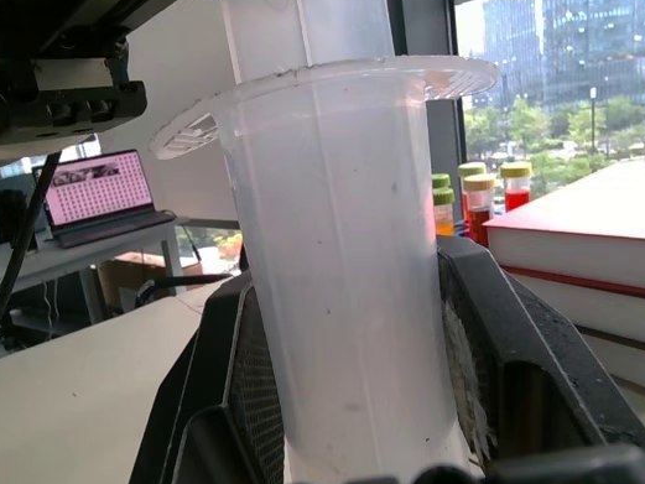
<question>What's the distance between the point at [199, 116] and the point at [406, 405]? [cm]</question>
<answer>Estimated: 6.0 cm.</answer>
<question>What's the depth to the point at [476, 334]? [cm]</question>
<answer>That's 6.8 cm.</answer>
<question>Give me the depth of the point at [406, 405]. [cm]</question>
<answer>8.3 cm, roughly.</answer>
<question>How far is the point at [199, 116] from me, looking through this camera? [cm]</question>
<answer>Around 8.1 cm.</answer>
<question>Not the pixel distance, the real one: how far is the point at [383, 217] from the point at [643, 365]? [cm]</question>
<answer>About 36.3 cm.</answer>
